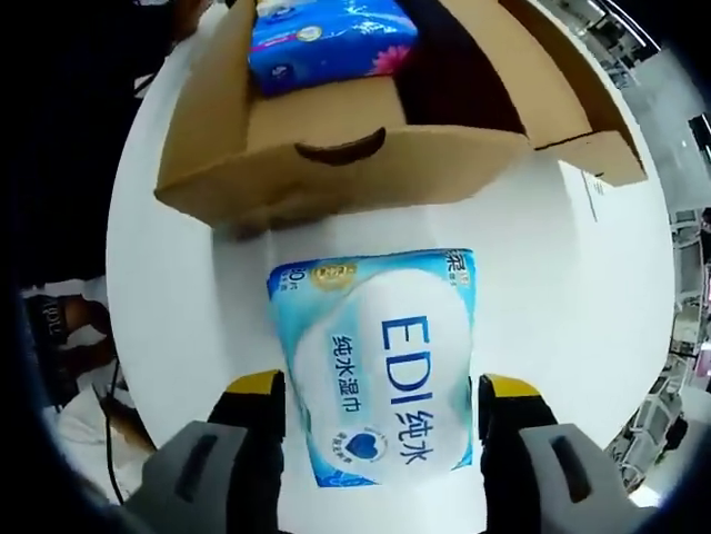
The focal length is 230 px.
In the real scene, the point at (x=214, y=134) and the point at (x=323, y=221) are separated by 97 mm, point to point.
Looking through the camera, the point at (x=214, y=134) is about 101 mm away.
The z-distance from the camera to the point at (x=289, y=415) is 148 mm.
